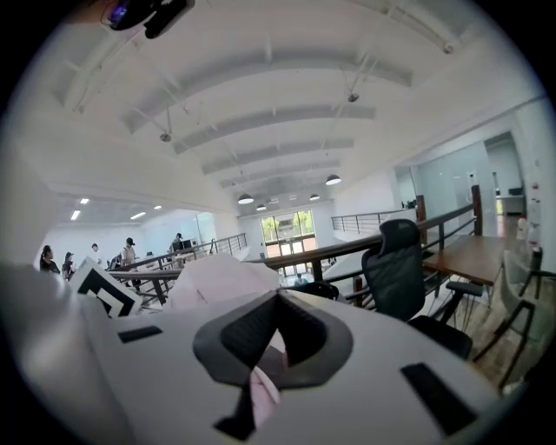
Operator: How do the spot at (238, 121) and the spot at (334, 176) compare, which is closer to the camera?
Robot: spot at (238, 121)
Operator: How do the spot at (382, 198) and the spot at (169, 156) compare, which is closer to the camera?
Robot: spot at (169, 156)
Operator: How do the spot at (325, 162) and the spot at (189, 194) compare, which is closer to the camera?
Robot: spot at (189, 194)
